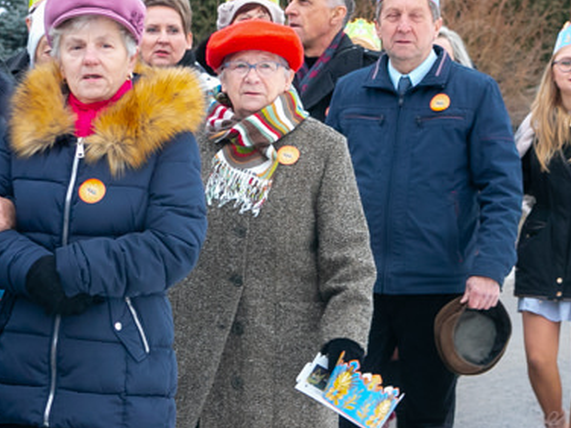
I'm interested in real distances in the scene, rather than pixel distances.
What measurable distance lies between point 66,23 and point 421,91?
1.86 meters

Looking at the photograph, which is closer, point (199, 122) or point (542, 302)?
point (199, 122)

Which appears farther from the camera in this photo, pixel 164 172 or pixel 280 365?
pixel 280 365

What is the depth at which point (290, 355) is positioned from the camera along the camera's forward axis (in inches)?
174

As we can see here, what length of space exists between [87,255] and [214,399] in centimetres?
105

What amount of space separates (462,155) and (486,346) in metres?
0.73

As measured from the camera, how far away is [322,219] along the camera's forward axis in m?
4.44

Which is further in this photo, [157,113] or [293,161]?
[293,161]

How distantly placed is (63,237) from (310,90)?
249 cm

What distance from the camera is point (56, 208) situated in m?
3.70

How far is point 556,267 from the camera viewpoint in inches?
268

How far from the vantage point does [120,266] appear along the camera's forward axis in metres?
3.55

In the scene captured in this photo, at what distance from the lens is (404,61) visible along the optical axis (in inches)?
208

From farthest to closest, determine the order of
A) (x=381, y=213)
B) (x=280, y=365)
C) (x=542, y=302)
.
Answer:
(x=542, y=302), (x=381, y=213), (x=280, y=365)

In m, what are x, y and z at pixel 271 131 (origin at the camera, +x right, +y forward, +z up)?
(-0.05, 4.44, 0.27)

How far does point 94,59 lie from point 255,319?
3.67ft

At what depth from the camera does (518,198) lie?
202 inches

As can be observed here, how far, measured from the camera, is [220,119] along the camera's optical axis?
15.0 ft

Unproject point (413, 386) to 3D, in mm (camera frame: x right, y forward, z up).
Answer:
(482, 5103, -651)

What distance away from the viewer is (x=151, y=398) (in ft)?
12.0

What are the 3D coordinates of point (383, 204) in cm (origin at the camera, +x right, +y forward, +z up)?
(37, 521, 4)

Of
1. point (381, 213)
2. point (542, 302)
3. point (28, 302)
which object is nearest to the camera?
point (28, 302)

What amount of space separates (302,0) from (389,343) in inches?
67.9
